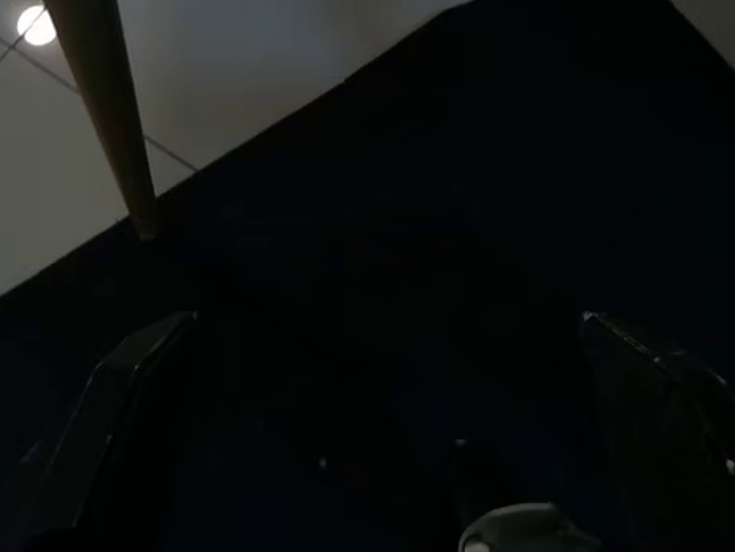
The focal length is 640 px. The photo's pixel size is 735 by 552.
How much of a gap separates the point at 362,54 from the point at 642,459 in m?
0.770

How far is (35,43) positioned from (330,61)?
39.5cm

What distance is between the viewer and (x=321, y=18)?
0.808 meters

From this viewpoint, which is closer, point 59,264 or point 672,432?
point 672,432

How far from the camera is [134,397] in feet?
0.261

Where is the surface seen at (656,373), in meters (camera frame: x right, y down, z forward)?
(0.039, 0.013, 0.088)

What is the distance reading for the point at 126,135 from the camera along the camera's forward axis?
20.04 inches

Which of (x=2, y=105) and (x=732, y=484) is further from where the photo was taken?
(x=2, y=105)

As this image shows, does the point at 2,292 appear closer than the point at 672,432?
No

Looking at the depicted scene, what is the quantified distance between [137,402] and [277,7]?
825mm

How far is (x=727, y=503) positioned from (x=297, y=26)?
0.823m

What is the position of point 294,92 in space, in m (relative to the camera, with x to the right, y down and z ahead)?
(-0.089, -0.232, 0.787)

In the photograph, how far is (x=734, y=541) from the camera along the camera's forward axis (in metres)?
0.071

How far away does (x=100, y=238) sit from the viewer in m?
0.741

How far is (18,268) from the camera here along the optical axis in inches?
29.41

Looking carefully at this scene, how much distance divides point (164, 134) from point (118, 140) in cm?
28.2

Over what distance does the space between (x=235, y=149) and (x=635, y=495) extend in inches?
28.55

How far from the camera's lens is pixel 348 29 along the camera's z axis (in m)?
0.804

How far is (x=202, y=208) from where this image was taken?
744mm

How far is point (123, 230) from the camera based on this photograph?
29.29 inches

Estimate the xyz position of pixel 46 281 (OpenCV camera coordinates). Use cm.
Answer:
(-37.3, 0.5, 73.1)
